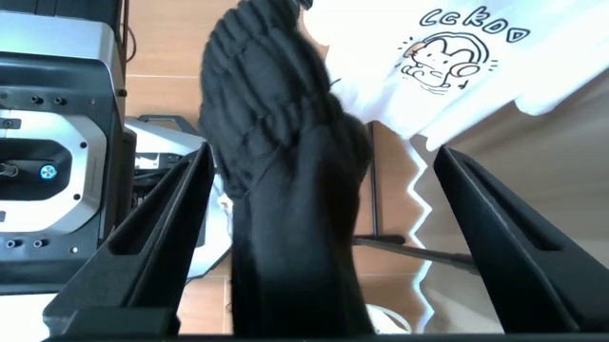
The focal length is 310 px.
If you measured from the camera, how much farther would point [164, 41] be than point [540, 97]? Tell me briefly.
That's about 562 mm.
camera to point [579, 19] distance pls
Tell me briefly.
Its depth is about 473 mm.
camera to point [78, 106] distance pls
Tell me briefly.
The depth is 379 mm.
How far from the camera would you say point [37, 256] is? Tell me briefly.
Roughly 342 mm.
